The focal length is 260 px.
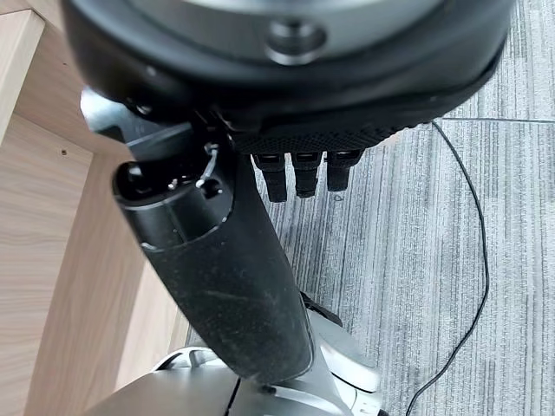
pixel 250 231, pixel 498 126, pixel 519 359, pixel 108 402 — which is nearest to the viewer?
pixel 250 231

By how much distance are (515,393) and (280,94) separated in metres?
0.68

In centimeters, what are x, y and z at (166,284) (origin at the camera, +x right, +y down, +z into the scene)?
(-3.4, 2.1, 8.1)

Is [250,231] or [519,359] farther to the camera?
[519,359]

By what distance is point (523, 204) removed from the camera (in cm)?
52.5

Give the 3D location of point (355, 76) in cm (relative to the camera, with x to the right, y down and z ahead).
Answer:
(1.6, -2.8, 5.2)

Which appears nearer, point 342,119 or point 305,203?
point 342,119

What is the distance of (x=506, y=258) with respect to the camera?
1.673ft

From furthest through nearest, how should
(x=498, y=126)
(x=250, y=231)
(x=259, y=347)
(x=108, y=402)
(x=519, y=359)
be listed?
1. (x=498, y=126)
2. (x=519, y=359)
3. (x=108, y=402)
4. (x=259, y=347)
5. (x=250, y=231)

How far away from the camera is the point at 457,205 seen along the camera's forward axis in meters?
0.54

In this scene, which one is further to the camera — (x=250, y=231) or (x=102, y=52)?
(x=250, y=231)

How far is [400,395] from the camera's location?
49.1 cm

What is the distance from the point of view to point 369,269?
551mm

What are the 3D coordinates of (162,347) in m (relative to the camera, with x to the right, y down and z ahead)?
(-0.238, 0.274, 0.545)

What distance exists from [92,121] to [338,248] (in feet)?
1.80

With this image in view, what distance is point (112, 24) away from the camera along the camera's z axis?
1.80 inches

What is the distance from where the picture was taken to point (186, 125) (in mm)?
64

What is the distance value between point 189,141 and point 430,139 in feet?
2.14

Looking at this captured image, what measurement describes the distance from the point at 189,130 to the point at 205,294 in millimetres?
49

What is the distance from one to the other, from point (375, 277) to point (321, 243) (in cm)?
13.2

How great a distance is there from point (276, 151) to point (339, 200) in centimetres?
54.0

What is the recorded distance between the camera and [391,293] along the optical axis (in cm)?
53.2

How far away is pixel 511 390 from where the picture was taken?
458mm
